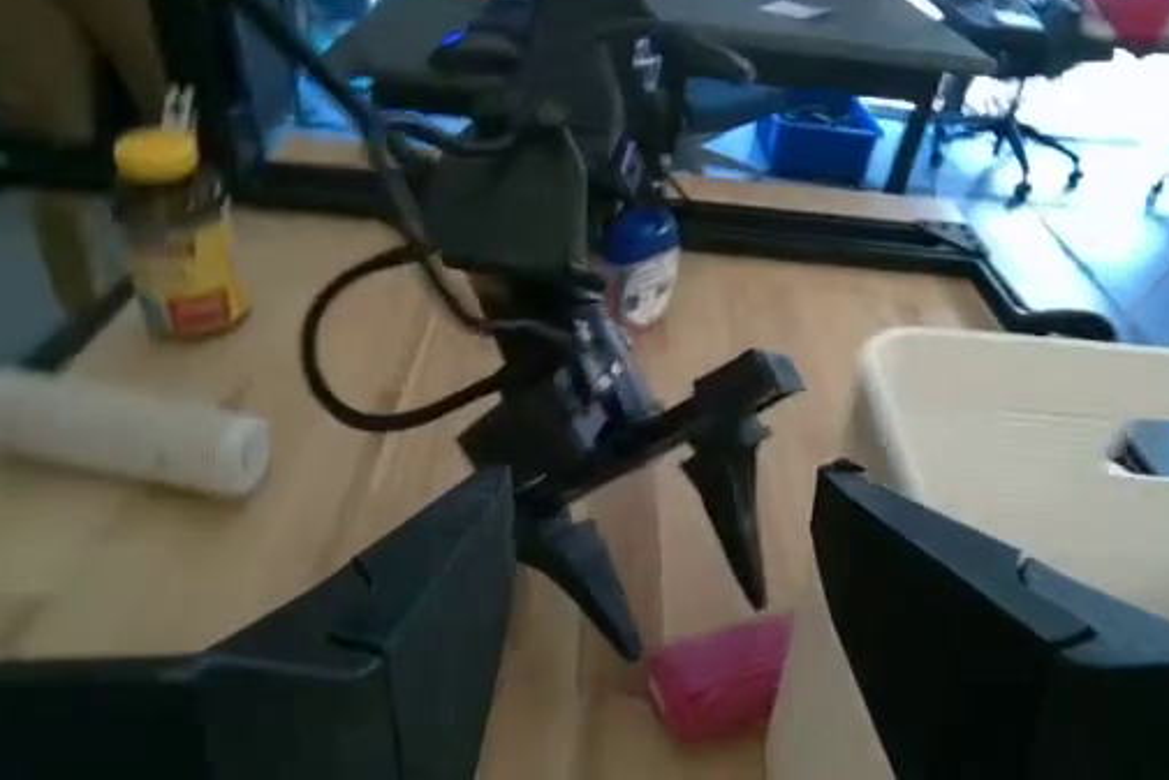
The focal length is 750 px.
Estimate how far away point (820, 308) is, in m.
0.655
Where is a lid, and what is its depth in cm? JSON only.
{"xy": [156, 153], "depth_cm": 48.1}
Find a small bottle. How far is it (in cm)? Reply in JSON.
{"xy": [170, 204], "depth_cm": 48.8}
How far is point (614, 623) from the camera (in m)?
0.345
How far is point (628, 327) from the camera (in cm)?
59.6
